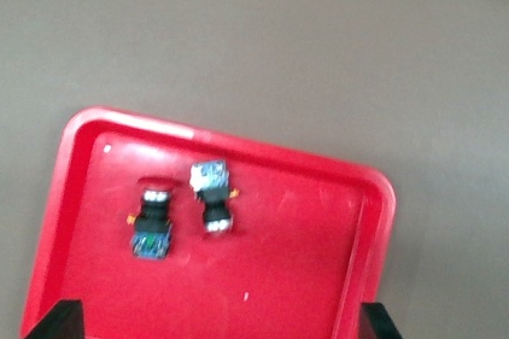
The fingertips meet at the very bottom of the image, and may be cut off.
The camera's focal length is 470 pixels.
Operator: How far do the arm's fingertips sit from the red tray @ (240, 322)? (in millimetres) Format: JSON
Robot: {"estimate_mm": 340}
